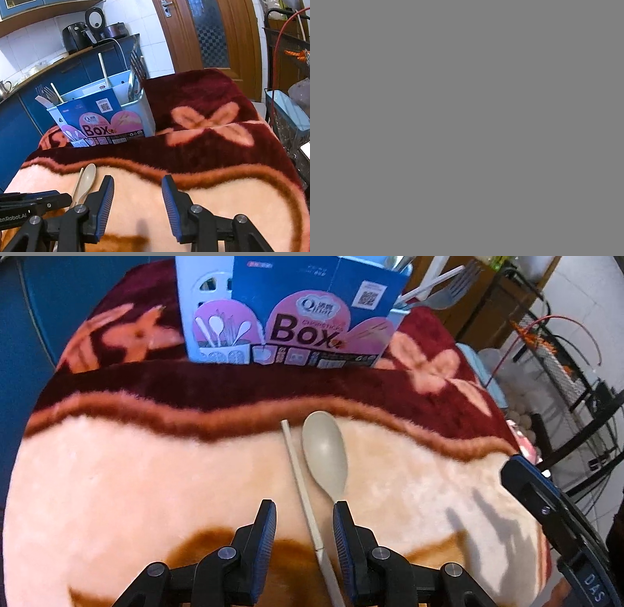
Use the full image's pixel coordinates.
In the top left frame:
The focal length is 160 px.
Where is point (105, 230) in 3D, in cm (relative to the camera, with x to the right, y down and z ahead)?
(-5.3, 11.8, 14.2)

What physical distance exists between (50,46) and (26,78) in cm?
50.4

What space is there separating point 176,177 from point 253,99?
1.503 m

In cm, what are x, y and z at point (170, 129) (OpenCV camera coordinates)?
(3.0, 0.6, 30.1)

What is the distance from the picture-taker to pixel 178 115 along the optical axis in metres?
0.313

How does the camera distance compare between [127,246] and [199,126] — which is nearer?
[127,246]

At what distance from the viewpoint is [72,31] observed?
3.154ft

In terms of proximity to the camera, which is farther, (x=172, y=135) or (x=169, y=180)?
(x=172, y=135)

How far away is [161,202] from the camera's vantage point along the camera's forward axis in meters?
0.163

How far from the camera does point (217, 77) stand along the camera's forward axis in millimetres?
408

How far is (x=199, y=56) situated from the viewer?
130.4cm

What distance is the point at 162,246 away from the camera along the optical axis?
119 millimetres

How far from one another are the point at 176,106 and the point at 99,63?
0.902m

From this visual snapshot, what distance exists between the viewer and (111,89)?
0.218m

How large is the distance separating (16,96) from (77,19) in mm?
1257

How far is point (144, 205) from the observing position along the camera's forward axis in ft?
0.539

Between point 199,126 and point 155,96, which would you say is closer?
point 199,126

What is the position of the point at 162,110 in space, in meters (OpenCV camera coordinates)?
(0.018, -0.034, 0.339)

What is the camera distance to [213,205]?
0.468ft

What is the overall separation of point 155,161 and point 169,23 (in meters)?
1.388

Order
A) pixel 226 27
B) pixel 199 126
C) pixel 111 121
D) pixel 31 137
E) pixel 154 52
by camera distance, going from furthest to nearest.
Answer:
1. pixel 154 52
2. pixel 226 27
3. pixel 31 137
4. pixel 199 126
5. pixel 111 121

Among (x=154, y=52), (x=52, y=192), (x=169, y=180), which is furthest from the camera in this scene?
(x=154, y=52)

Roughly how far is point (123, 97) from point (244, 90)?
1.400 m
